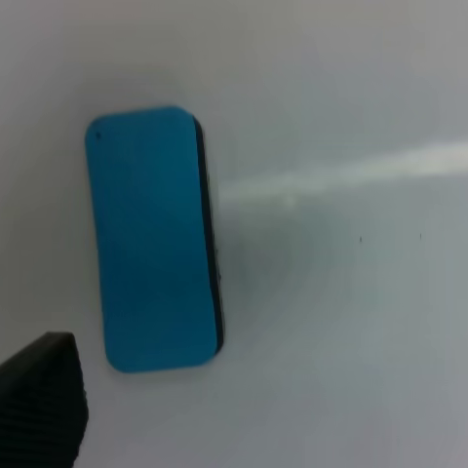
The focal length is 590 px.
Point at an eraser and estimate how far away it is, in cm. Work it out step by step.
Pixel: (156, 239)
Opposite edges: (142, 110), (167, 369)
Apparent size = √((167 − 142)² + (369 − 110)²) = 260 px
Real size ≈ 11.3 cm
Distance from the camera = focal length × real size / apparent size = 590 × 11.3 / 260 = 25.6 cm
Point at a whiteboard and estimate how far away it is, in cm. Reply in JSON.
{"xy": [306, 410], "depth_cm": 25.1}
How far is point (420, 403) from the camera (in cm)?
24.5
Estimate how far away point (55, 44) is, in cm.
27.7
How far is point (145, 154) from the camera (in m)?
0.26
